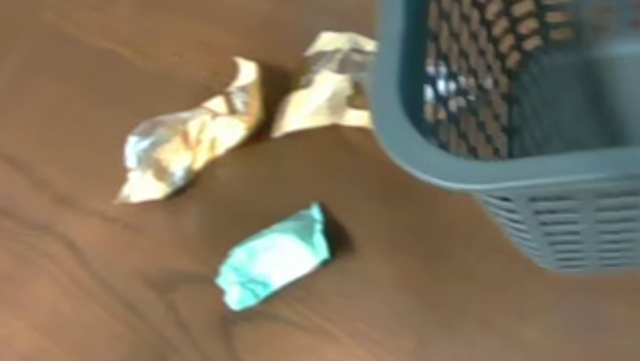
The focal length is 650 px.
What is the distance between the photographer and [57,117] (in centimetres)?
90.0

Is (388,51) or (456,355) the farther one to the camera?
(456,355)

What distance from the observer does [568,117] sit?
577 mm

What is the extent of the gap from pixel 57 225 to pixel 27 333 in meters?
0.128

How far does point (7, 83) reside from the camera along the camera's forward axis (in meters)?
0.976

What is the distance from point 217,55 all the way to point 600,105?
47.0cm

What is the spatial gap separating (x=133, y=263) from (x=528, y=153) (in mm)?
436

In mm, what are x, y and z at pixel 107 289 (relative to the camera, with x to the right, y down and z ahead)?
(-223, 118, 736)

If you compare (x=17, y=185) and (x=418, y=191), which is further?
(x=17, y=185)

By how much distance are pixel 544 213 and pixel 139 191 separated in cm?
47.8

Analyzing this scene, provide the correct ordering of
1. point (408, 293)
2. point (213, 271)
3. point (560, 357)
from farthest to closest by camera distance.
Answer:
point (213, 271) > point (408, 293) > point (560, 357)

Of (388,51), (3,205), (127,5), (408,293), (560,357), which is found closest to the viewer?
(388,51)

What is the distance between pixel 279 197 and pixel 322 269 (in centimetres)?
10.1

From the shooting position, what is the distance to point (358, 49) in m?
0.721

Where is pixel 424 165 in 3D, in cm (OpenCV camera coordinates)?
(5.3, -0.7, 32.1)

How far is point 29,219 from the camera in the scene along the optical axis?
834 millimetres

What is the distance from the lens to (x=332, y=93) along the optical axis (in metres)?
0.672

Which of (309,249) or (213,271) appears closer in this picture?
(309,249)

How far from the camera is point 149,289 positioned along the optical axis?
712 mm

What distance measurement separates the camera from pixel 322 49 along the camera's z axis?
762 mm

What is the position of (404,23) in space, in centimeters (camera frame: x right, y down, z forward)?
(4.9, -9.0, 37.1)

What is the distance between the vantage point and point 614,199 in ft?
1.108

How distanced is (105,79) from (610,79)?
0.631 meters
